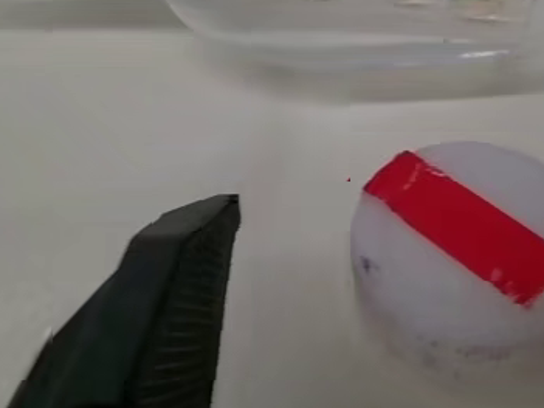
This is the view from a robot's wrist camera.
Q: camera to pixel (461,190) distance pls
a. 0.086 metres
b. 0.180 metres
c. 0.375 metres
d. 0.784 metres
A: a
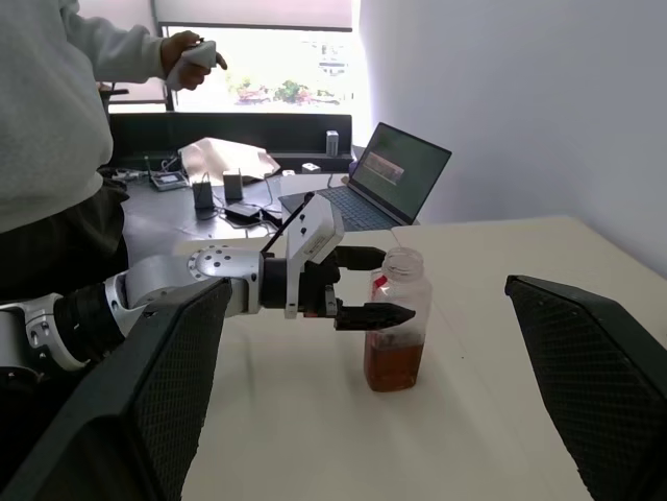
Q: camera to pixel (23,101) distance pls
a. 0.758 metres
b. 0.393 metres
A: b
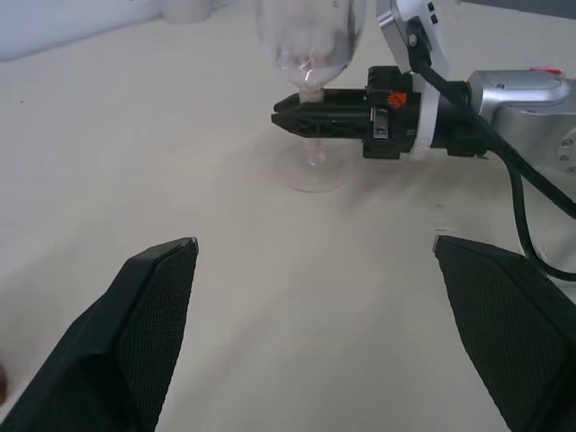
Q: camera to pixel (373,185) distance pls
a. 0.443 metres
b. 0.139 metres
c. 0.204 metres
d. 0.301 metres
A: d
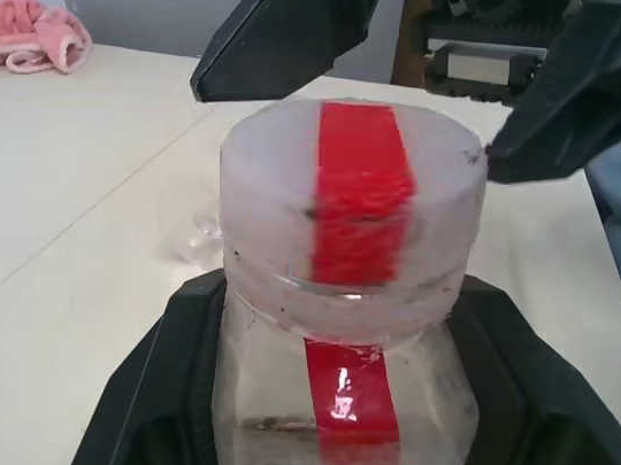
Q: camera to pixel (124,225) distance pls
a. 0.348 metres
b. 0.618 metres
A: a
